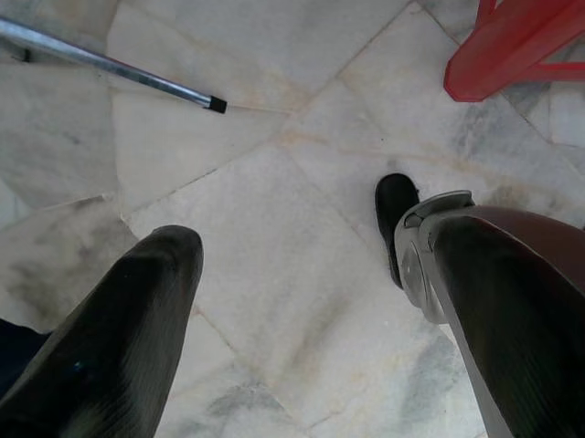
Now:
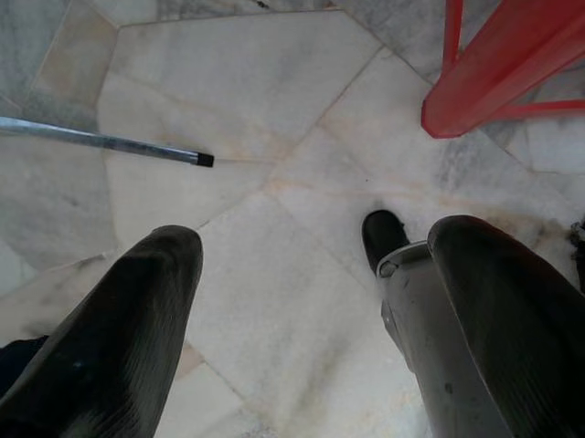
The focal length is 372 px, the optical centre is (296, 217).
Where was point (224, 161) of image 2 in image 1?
[237, 107]
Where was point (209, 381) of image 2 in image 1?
[203, 333]
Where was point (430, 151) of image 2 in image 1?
[450, 115]
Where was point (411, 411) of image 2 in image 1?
[405, 374]
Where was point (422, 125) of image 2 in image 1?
[445, 86]
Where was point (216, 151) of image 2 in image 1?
[229, 97]
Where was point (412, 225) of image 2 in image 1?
[425, 188]
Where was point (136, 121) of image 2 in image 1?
[147, 59]
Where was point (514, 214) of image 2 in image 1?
[527, 186]
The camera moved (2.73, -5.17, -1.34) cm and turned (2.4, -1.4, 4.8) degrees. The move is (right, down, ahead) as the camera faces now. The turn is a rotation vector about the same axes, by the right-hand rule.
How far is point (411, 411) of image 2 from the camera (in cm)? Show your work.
In image 1: (405, 374)
Lens distortion: small
With the camera's turn undone = (405, 374) rotated by (-2.4, 1.4, -4.8) degrees = (431, 384)
Shift in y = 384 − 411 = -27 px
Pixels from centre = 384 − 217 = 167 px
Depth = (focal length × move down − pixels from centre × move ahead) ÷ shift = (372 × (-5.17) − 167 × (-1.34)) ÷ (-27) = (-1923.24 − (-223.78)) ÷ (-27) = -1699.46 ÷ (-27) = 62.9 cm
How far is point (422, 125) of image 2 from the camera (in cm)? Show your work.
In image 1: (445, 86)
Lens distortion: small
With the camera's turn undone = (445, 86) rotated by (-2.4, 1.4, -4.8) degrees = (443, 90)
Shift in y = 90 − 125 = -35 px
Pixels from centre = 90 − 217 = -127 px
Depth = (focal length × move down − pixels from centre × move ahead) ÷ shift = (372 × (-5.17) − (-127) × (-1.34)) ÷ (-35) = (-1923.24 − 170.18) ÷ (-35) = -2093.42 ÷ (-35) = 59.8 cm
